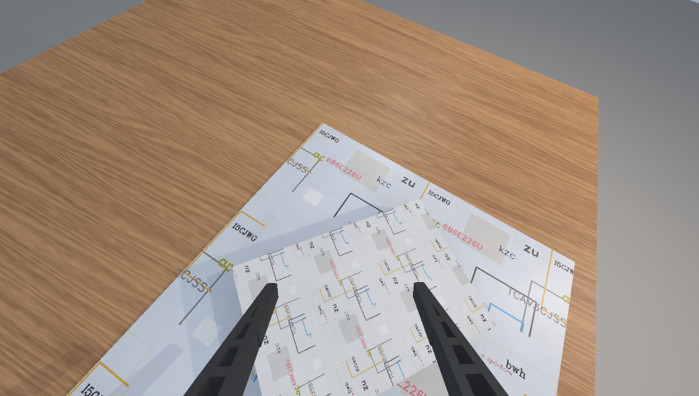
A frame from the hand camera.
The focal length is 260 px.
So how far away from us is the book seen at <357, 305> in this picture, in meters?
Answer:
0.229
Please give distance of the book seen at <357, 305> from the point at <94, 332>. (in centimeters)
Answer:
22.1
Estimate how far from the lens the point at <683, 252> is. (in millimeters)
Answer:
1260
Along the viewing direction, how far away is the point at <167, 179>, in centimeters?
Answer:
29.3
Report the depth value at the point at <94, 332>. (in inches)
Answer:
8.7
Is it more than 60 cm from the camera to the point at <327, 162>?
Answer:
no
